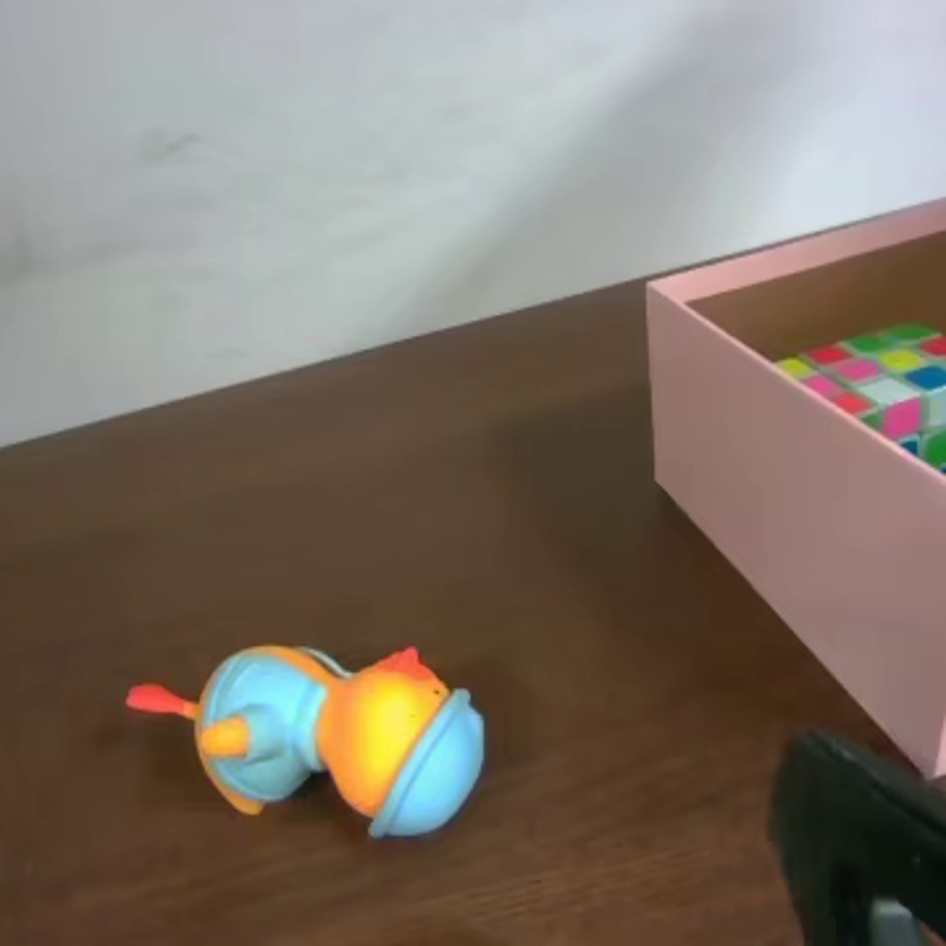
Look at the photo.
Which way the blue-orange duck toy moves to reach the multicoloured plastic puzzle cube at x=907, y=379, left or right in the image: right.
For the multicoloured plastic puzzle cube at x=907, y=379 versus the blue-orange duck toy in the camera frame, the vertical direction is up.
